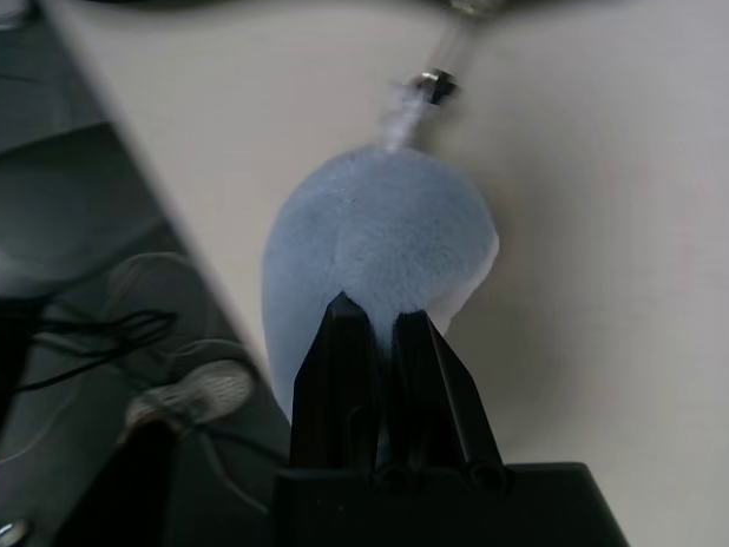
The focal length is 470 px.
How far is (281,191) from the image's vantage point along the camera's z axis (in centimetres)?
21.4

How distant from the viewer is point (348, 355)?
0.100 m

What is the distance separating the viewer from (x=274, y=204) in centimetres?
21.6

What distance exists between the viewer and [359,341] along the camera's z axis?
104mm

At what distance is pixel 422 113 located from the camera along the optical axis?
18.9cm

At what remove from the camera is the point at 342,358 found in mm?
98

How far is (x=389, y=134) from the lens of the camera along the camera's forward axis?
0.195 meters

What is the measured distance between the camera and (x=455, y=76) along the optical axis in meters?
0.182

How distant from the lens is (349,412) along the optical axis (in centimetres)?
8.6
